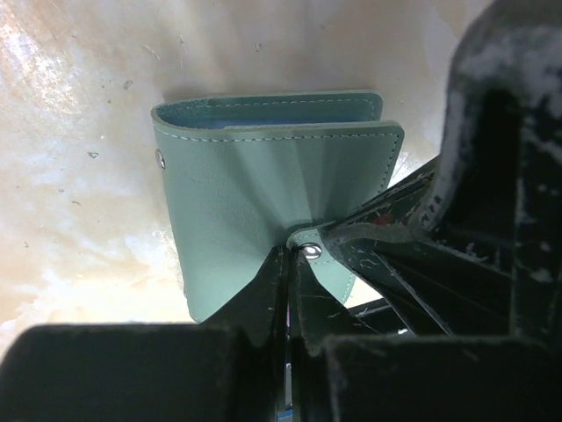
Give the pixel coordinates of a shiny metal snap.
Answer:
[311,251]

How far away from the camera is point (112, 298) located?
177 millimetres

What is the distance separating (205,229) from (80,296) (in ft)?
0.266

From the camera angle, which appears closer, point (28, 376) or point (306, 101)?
point (28, 376)

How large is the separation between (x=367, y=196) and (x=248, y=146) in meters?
0.048

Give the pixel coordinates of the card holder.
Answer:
[252, 202]

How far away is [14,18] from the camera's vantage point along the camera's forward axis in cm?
10.0

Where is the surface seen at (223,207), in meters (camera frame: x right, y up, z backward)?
(-0.020, 0.001, -0.130)

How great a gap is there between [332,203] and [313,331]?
69 mm

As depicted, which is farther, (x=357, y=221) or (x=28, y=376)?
(x=357, y=221)

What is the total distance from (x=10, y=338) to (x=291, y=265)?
6.10 inches

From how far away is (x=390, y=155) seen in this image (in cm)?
12.5

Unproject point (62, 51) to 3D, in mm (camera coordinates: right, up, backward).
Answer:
(-61, 45, -106)

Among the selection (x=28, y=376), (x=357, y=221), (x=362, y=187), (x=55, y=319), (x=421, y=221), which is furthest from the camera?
(x=55, y=319)

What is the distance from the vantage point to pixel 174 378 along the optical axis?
3.1 cm

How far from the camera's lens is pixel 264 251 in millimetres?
146

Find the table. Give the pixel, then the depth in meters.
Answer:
(23, 202), 0.136 meters

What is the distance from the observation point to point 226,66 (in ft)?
0.379

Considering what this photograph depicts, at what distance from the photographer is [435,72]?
127mm

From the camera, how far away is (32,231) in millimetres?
146
